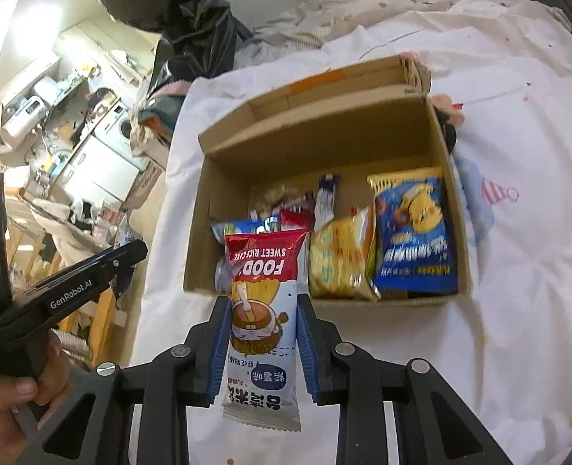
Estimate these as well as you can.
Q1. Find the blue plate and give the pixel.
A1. There isn't a blue plate in this view.

